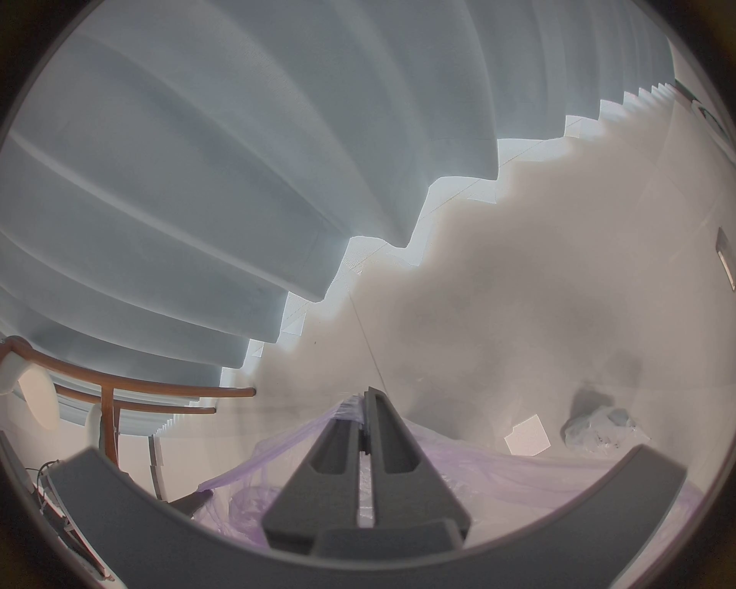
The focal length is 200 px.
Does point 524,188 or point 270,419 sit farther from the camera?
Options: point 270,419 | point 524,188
point 270,419
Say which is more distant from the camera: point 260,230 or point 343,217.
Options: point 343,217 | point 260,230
point 343,217
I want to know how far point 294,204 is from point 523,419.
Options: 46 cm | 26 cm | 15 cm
46 cm
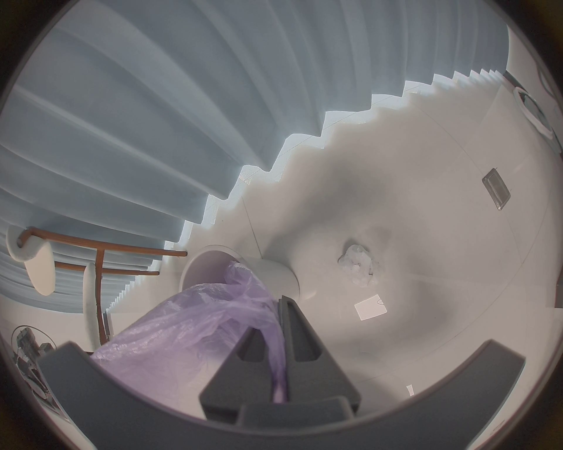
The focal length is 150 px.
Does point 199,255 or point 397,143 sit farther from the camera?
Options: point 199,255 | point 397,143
point 397,143
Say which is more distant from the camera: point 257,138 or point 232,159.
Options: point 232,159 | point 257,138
point 232,159
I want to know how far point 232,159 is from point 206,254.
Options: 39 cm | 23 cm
39 cm
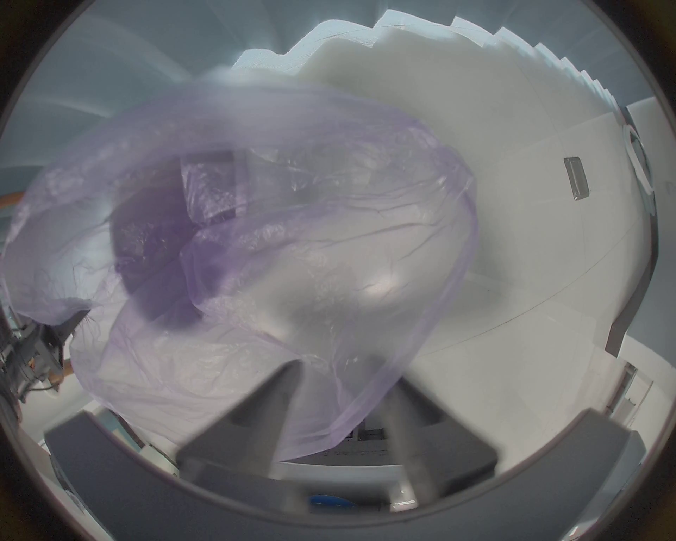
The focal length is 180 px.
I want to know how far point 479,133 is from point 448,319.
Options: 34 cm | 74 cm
34 cm
